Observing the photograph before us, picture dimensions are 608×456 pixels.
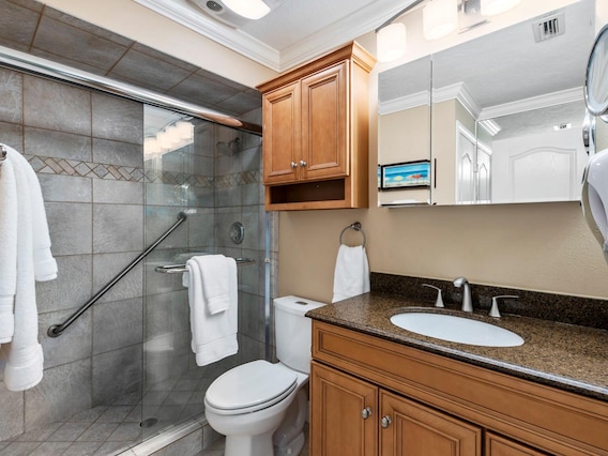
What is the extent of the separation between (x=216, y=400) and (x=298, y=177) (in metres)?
1.23

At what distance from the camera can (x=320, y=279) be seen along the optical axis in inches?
81.6

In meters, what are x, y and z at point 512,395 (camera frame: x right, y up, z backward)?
(0.59, -0.48, -0.92)

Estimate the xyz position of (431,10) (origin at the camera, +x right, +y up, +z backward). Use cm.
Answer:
(59, 101, -149)

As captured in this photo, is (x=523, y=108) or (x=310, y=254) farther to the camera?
(x=310, y=254)

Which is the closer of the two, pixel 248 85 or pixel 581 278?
pixel 581 278

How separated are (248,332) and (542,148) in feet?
6.30

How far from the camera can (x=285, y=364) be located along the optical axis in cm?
194

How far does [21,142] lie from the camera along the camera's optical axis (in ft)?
5.95

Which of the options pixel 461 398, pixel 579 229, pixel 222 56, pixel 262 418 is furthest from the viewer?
pixel 222 56

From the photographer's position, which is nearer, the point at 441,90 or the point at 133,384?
the point at 441,90

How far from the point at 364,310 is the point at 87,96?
2.22 m

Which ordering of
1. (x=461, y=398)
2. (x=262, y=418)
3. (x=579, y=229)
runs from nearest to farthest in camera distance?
(x=461, y=398), (x=579, y=229), (x=262, y=418)

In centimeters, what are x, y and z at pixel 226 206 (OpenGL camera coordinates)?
(-52, 14, -207)

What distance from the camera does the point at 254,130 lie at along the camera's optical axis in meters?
2.13

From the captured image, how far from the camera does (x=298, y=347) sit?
188cm

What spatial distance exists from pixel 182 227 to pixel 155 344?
0.67m

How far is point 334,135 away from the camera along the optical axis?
66.5 inches

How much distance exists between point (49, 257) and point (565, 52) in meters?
1.97

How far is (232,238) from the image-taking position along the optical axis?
2086 mm

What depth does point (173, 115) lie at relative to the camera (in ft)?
5.80

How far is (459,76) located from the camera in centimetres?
148

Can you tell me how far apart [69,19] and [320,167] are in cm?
135
